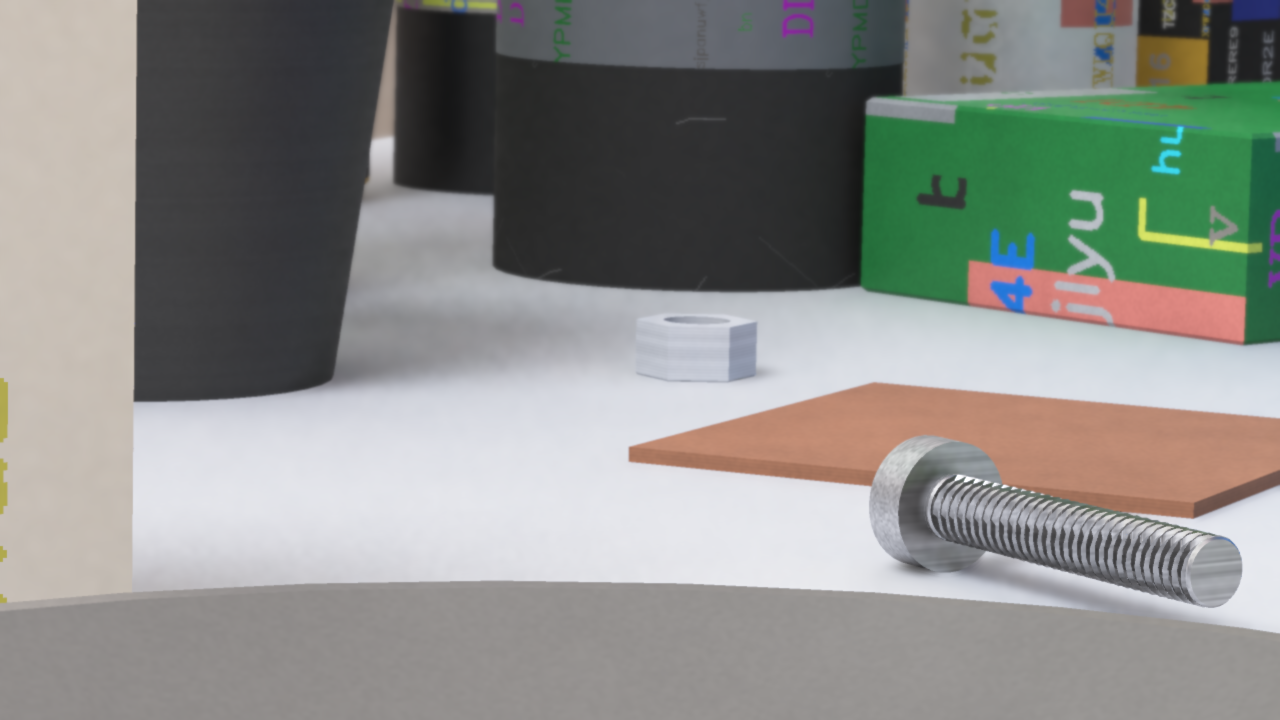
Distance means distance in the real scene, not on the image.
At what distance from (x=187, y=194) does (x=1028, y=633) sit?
0.295 metres

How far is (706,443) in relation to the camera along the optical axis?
582 mm

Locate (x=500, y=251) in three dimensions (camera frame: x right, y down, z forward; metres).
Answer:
(-0.026, -0.020, 0.805)

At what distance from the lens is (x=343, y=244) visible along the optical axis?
64.2cm

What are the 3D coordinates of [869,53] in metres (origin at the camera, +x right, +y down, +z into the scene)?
(0.042, -0.056, 0.788)

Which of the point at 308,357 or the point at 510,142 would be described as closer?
the point at 308,357

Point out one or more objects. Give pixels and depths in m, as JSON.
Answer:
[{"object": "bolt", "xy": [975, 515], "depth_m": 0.489}]

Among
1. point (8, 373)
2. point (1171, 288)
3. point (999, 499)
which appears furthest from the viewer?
point (1171, 288)

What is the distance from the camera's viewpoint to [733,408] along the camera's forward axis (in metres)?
0.631

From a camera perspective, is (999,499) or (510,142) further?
(510,142)

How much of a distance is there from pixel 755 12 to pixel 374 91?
145 mm

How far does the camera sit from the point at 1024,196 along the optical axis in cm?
75.3

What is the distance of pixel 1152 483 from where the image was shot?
0.556 metres

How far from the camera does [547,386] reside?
0.650m

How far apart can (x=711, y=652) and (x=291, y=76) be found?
11.40 inches

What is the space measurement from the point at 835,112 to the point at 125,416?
417 millimetres

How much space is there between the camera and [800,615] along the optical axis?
0.346 m

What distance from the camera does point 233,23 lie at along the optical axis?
0.613 metres
